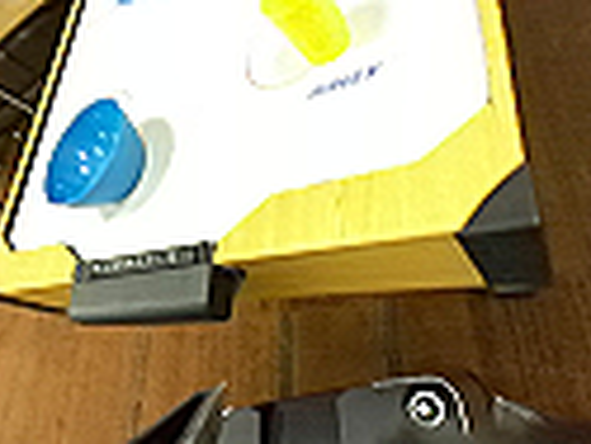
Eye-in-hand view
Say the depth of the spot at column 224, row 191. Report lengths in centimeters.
45.9 centimeters
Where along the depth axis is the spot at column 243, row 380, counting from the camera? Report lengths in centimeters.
129.1 centimeters
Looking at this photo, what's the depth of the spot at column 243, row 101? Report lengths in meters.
0.505 meters
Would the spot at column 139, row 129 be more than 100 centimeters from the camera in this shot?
no
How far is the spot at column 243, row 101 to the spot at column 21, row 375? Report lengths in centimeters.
209.6 centimeters
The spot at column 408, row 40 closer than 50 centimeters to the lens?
yes
